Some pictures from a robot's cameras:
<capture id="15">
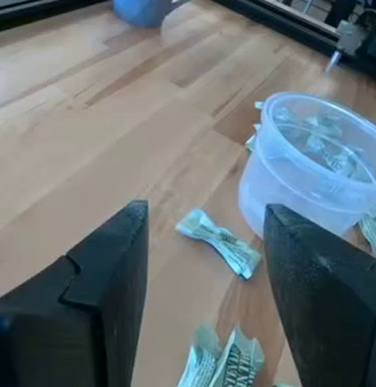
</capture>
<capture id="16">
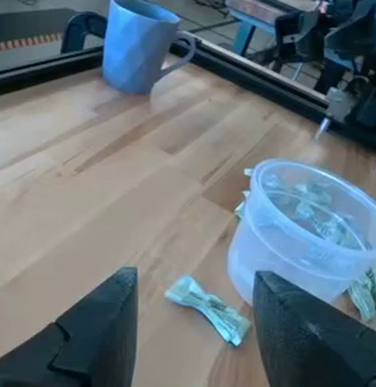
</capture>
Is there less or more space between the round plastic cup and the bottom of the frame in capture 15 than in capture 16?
more

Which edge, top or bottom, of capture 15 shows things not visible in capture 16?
bottom

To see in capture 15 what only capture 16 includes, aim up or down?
up

